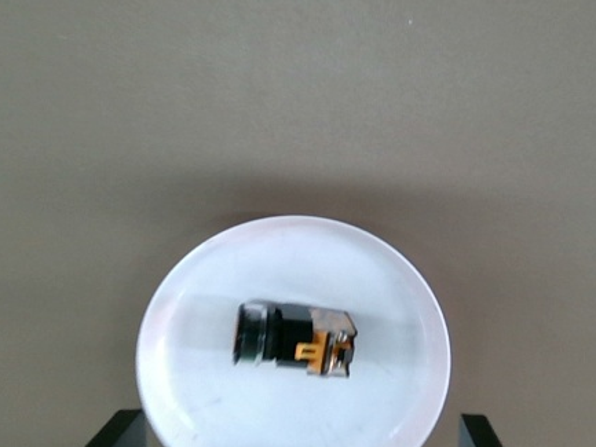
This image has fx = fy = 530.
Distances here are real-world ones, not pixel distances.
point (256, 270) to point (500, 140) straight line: 16 cm
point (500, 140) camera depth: 31 cm
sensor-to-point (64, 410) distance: 34 cm
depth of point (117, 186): 32 cm
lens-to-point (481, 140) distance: 31 cm
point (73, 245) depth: 33 cm
